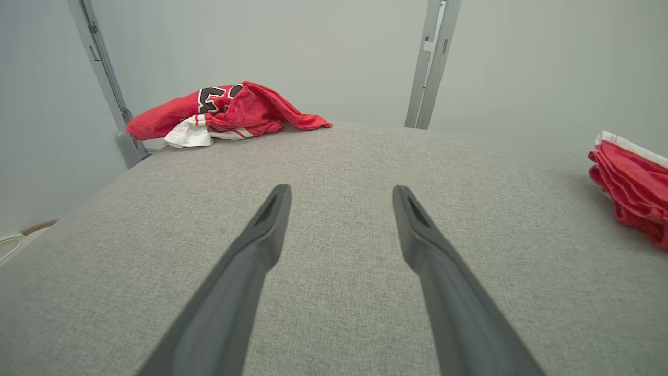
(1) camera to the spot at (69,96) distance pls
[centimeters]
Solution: That's 55.9 centimeters.
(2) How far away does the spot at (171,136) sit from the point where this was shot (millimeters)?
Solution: Around 377 millimeters.
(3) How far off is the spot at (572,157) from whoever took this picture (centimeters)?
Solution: That's 40.3 centimeters.
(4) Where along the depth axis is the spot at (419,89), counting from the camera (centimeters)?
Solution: The spot at (419,89) sits about 74.8 centimeters away.
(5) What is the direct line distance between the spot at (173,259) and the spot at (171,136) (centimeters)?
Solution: About 23.0 centimeters.
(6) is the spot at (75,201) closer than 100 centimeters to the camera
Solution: yes
